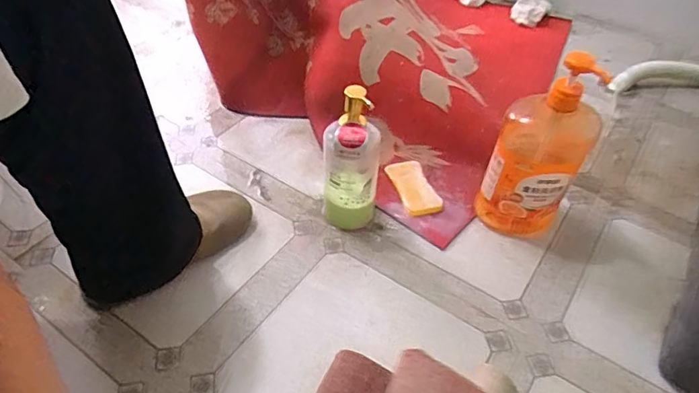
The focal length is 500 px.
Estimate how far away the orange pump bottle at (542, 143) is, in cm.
65.0
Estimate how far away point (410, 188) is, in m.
0.76
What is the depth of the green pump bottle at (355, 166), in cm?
66.6
